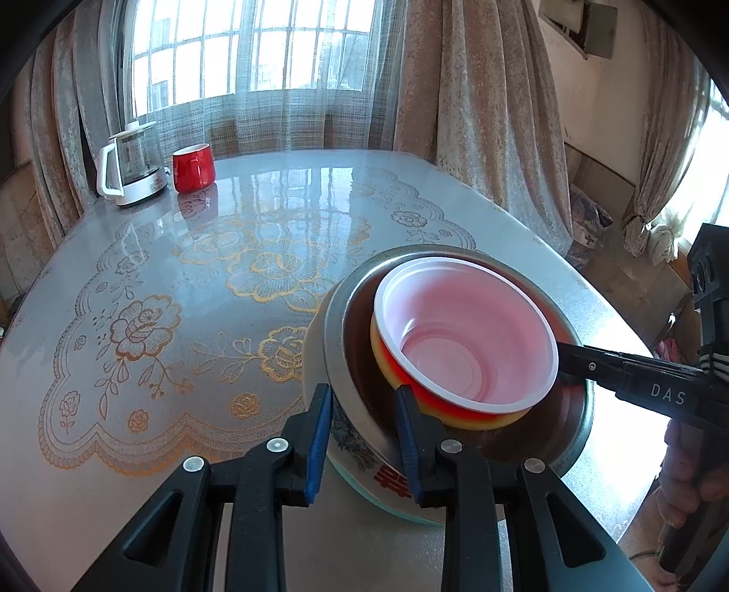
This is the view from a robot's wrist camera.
Query: How much farther off is the surface at x=312, y=124 than the surface at x=555, y=324 (inches)? Round it.
Result: Approximately 26 in.
Query: Estimate the real-world distance between the surface at x=251, y=192 and the surface at x=413, y=297. I need it in inches. Round it.
Result: About 16 in apart.
Query: which one closer to camera, the surface at x=492, y=251 or the surface at x=444, y=177?
Result: The surface at x=492, y=251, it seems.
Query: In the actual world, the surface at x=555, y=324 is how far from the surface at x=312, y=124 (inches)? Round it.
Result: It's about 40 in.
Query: Out of the surface at x=413, y=297 and the surface at x=251, y=192, which one is the farther away?
Result: The surface at x=251, y=192 is farther.
